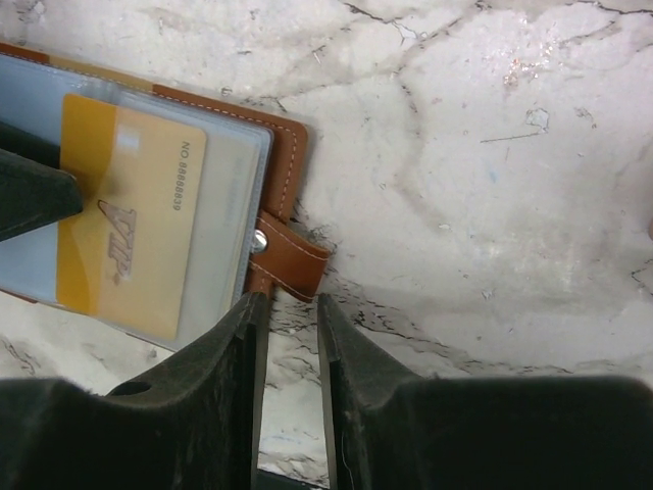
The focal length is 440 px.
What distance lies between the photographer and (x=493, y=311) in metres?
0.159

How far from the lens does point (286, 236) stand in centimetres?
15.6

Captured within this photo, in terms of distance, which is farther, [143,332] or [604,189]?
[143,332]

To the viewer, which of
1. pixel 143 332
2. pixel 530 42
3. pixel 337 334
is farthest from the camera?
pixel 143 332

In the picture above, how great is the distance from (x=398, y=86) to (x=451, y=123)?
2.1 centimetres

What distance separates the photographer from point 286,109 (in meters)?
0.153

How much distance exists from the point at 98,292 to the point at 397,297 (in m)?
0.118

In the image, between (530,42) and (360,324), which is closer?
(530,42)

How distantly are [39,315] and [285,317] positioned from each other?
0.397ft

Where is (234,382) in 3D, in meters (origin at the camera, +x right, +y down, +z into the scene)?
(-0.018, 0.027, 0.085)

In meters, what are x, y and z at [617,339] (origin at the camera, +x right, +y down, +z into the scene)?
(0.099, 0.032, 0.154)

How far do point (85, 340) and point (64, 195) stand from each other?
0.090 metres

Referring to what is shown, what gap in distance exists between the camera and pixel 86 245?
0.167m

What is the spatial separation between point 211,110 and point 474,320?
0.392ft

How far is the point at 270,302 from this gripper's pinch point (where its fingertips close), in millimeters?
24

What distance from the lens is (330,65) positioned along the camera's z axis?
0.146 m

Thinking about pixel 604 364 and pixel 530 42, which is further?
pixel 604 364

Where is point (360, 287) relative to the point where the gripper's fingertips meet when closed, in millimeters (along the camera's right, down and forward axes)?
(24, -4, 17)

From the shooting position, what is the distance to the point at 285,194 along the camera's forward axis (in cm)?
15.7

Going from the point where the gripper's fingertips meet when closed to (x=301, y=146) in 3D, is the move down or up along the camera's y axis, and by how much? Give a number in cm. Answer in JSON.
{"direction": "up", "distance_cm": 5.3}

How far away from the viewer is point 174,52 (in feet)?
0.506

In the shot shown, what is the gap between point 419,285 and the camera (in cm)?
16.1

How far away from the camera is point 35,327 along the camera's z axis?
203 mm

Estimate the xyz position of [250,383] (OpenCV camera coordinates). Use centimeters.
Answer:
(-1.8, 3.3, 10.5)

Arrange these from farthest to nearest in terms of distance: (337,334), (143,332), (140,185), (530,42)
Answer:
1. (143,332)
2. (140,185)
3. (530,42)
4. (337,334)

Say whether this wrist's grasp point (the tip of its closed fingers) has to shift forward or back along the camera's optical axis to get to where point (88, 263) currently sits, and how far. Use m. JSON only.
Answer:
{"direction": "forward", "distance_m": 0.020}
